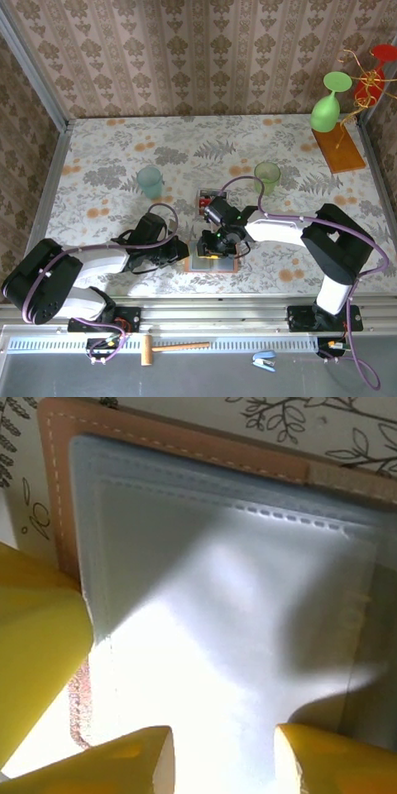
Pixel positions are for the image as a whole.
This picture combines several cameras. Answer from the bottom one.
tcp to the pale pocket @ (232, 579) along the approach axis, how far
Report lengths in m.
=> That'd be 0.009 metres.
Which vertical way does the arm shift, in its camera's picture, to aim straight at the pale pocket @ (232, 579)?
=> That's a move up.
